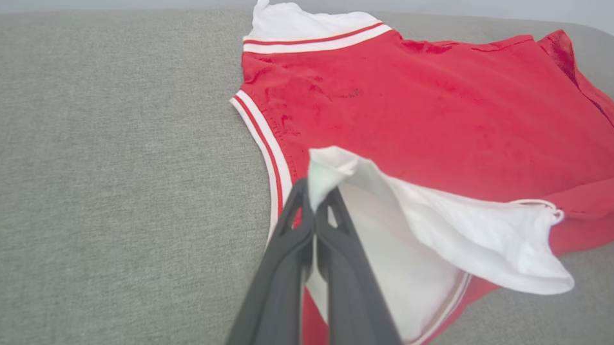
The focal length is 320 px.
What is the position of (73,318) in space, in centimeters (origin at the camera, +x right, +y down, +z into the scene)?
(-11.9, 7.5, 16.6)

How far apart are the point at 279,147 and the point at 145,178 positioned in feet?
0.299

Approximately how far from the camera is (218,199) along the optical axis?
0.211 m

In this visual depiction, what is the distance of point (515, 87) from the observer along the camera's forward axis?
31.2cm

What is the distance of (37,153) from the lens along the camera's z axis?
215mm

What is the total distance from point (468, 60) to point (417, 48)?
6.0cm

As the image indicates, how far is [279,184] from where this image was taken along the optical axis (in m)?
0.218

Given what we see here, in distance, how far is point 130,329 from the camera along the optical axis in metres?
0.167

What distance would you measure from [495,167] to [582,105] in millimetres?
171

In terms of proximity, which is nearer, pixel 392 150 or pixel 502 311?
pixel 502 311

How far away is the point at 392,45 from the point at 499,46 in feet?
0.491

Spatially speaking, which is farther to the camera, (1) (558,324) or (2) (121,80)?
(2) (121,80)

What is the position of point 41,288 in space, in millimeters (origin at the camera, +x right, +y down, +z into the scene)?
(-141, 62, 172)

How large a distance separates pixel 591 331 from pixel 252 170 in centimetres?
26.1

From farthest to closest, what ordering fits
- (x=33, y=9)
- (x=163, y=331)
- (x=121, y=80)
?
(x=33, y=9)
(x=121, y=80)
(x=163, y=331)

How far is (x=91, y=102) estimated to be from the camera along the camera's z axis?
9.65 inches

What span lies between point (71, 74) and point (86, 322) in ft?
0.653

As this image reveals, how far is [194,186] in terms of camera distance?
21.4cm

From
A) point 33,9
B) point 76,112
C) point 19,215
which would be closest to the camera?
point 19,215

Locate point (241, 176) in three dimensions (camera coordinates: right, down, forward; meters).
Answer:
(-0.044, 0.002, 0.222)

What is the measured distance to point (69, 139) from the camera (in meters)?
0.223

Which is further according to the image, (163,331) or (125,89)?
(125,89)

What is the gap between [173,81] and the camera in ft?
0.875
